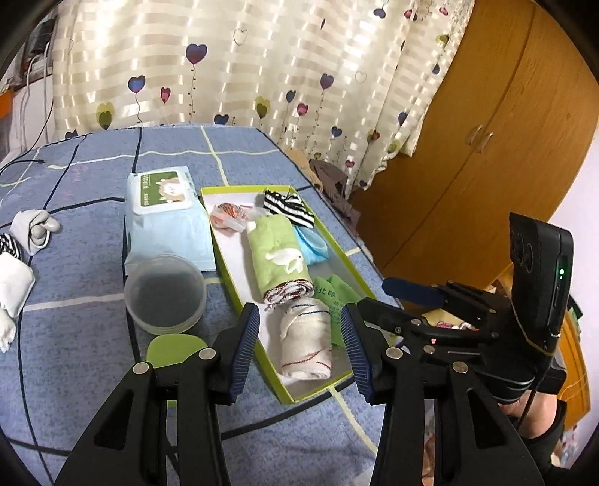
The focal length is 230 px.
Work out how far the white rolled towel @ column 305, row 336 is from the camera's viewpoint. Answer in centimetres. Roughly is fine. 19 centimetres
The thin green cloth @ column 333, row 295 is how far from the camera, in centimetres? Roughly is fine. 25 centimetres
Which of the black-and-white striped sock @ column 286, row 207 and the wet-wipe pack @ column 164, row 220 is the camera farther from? the black-and-white striped sock
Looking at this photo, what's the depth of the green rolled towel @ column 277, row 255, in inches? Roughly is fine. 10 inches
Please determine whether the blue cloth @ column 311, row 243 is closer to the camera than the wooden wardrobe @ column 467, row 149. yes
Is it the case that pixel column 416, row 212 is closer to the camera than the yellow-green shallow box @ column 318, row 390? no
